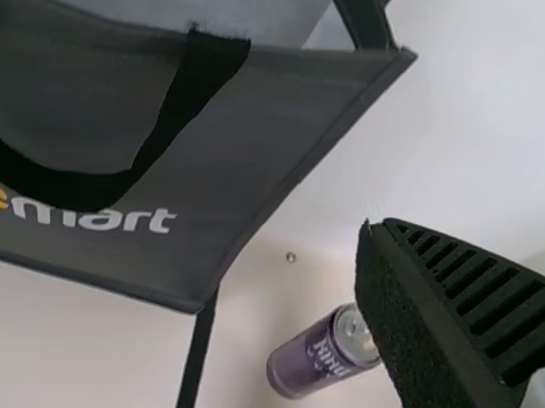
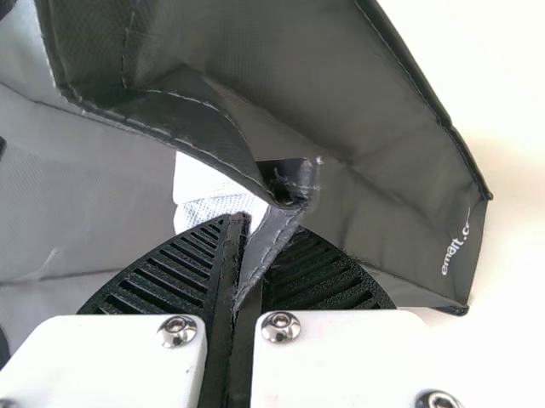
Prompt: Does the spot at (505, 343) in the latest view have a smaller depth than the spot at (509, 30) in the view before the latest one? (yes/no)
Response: Yes

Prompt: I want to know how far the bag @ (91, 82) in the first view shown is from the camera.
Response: 23.7 centimetres

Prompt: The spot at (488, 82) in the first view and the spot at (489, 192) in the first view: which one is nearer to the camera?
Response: The spot at (488, 82) in the first view

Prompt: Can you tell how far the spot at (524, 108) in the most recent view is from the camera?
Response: 39.1 centimetres

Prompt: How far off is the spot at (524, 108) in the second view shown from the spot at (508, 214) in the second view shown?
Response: 13.6 centimetres

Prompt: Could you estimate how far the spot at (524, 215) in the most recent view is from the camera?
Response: 35.0 centimetres

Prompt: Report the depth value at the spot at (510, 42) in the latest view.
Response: 33.1 centimetres

